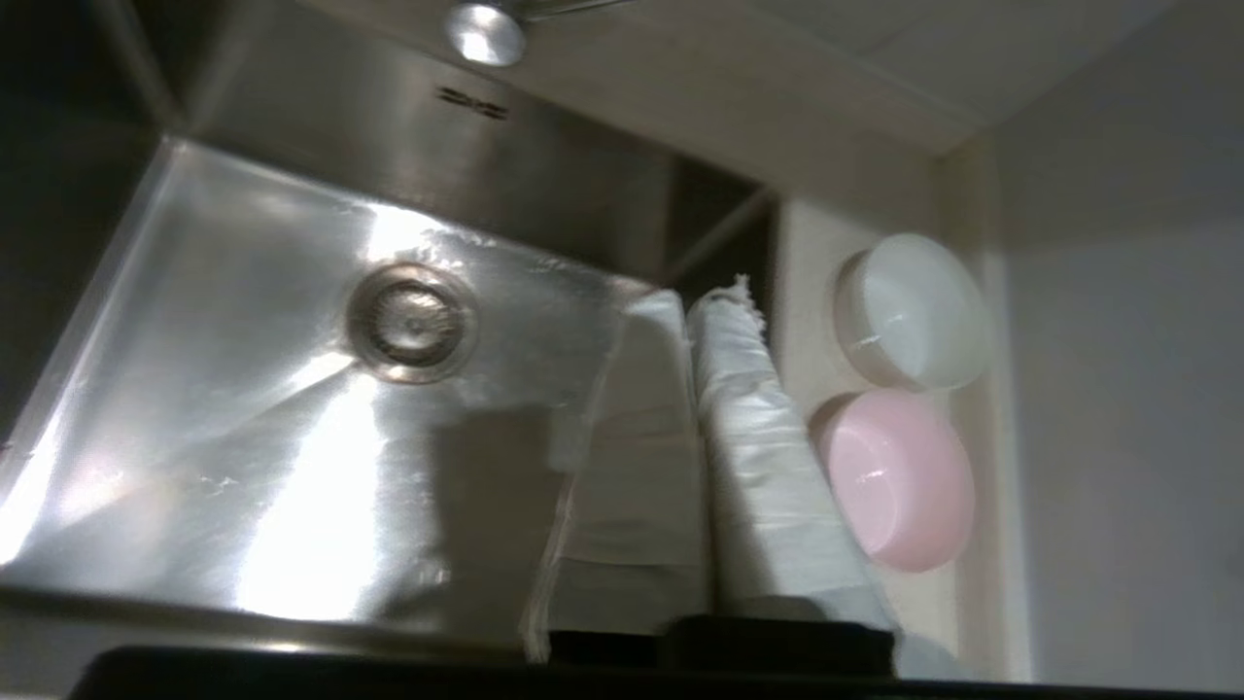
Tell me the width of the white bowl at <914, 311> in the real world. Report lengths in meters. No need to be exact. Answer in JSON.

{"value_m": 0.12}

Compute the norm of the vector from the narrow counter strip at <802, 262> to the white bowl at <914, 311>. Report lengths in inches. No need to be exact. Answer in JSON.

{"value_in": 4}

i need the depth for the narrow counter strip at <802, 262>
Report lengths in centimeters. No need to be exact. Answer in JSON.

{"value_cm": 50}

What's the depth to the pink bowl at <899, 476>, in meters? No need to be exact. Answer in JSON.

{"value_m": 0.45}

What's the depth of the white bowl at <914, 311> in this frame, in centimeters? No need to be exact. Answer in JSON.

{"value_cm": 47}

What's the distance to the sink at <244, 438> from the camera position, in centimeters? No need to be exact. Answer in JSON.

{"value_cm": 51}

